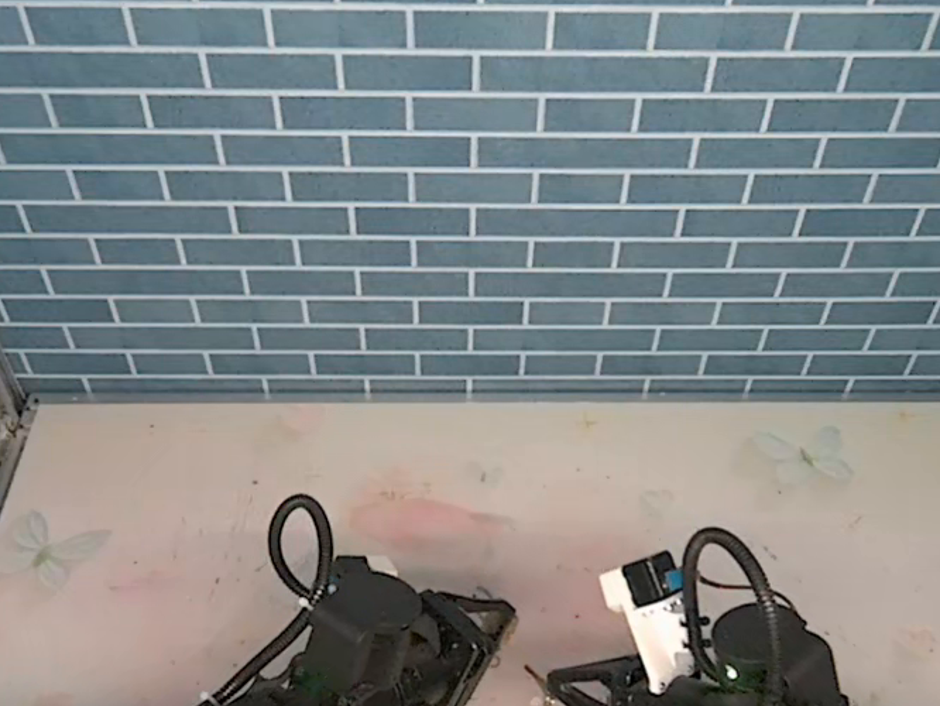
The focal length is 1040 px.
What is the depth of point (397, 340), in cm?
120.8
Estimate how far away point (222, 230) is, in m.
1.089
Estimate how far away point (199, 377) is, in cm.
125.3
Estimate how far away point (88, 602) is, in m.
1.069
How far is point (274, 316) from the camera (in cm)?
118.4
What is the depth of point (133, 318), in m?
1.184
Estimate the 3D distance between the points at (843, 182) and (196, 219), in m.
0.663
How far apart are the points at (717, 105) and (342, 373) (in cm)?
51.8
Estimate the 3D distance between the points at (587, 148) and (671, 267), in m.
0.179
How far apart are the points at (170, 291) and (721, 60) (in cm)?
61.9
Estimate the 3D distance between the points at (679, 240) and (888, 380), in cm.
36.0
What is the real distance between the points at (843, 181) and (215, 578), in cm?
75.7
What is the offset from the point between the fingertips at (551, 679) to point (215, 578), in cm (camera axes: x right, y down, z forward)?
-32.5, -5.6, 27.4
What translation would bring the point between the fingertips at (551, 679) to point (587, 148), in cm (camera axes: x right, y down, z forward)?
5.4, -48.0, 21.5
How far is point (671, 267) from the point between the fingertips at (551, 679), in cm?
53.3
